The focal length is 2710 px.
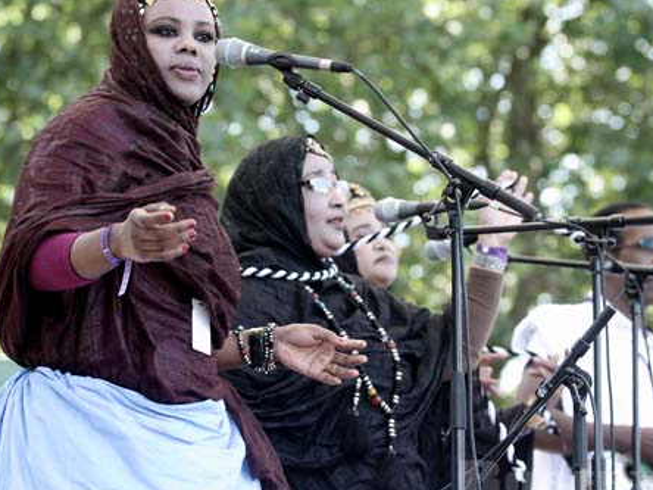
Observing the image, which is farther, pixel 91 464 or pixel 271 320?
pixel 271 320

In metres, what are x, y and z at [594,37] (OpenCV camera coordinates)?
(2.20, -1.70, 22.13)

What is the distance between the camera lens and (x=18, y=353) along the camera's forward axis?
5.98 meters

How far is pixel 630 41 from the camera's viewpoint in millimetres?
21567

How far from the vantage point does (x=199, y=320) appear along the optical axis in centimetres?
609

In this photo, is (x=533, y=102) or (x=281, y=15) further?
(x=533, y=102)

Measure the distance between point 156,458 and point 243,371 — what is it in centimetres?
214

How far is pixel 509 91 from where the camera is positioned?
23672mm

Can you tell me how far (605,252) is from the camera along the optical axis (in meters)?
8.04

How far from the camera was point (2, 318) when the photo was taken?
5901 mm

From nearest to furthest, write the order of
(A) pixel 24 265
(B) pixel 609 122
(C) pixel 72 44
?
1. (A) pixel 24 265
2. (C) pixel 72 44
3. (B) pixel 609 122

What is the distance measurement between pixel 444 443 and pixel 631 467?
149cm

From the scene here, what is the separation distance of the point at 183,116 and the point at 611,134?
1615 cm

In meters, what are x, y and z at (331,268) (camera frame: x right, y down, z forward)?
(0.02, 0.07, 8.48)

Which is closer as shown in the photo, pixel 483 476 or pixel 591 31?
pixel 483 476

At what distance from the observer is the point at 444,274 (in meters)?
21.6

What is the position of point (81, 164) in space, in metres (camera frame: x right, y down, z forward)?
(-0.53, -0.18, 5.90)

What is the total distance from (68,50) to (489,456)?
1191cm

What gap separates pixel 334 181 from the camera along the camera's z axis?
852 centimetres

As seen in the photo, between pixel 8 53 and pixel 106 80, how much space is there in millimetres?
13122

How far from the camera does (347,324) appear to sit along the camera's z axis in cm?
832

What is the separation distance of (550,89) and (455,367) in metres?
17.7

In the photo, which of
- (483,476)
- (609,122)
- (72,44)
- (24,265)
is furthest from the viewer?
(609,122)
